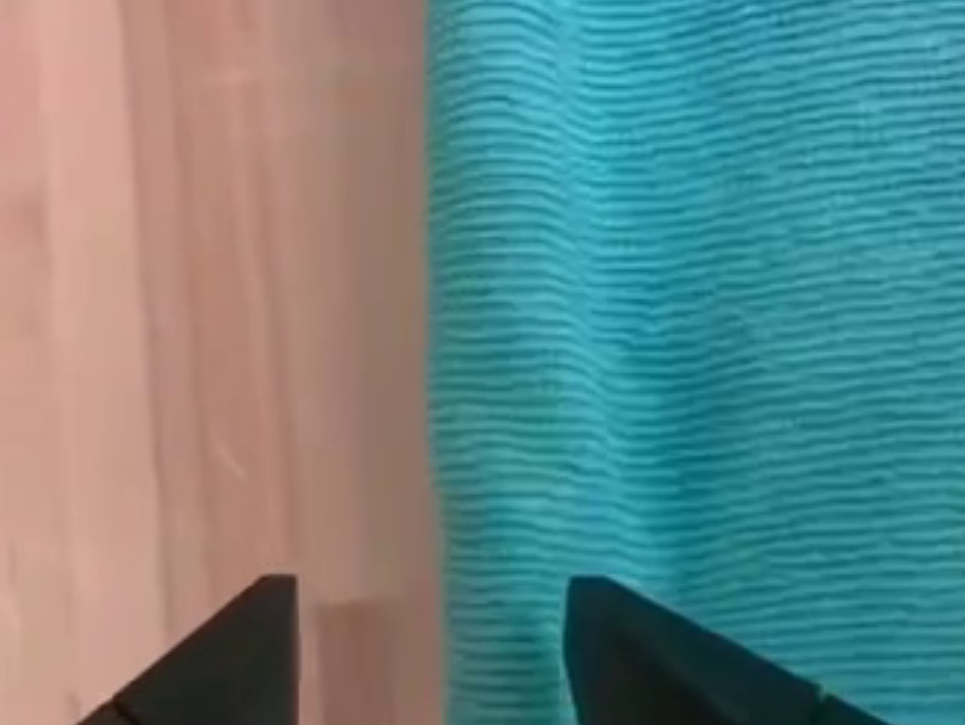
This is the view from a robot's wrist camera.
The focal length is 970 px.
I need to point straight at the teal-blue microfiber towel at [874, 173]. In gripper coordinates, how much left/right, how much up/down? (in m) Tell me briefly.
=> You'd move 0.052 m to the right and 0.046 m up.
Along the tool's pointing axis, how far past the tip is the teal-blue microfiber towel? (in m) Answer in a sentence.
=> Ignoring sideways offset, the teal-blue microfiber towel is ahead of the fingertips along the tool axis by 0.025 m.
